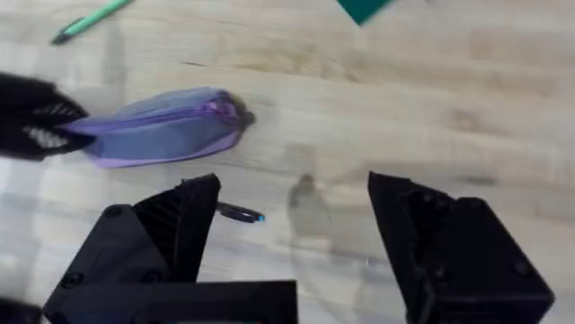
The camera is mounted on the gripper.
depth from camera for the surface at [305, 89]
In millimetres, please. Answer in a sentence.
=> The surface at [305, 89] has a depth from the camera of 444 mm.
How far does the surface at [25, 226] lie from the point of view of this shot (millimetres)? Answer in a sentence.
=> Seen from the camera, the surface at [25, 226] lies at a depth of 481 mm.
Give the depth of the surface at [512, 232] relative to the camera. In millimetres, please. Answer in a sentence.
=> Measured from the camera, the surface at [512, 232] is 400 mm away.
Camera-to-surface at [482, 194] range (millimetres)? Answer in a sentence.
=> The distance between the lens and the surface at [482, 194] is 408 mm.
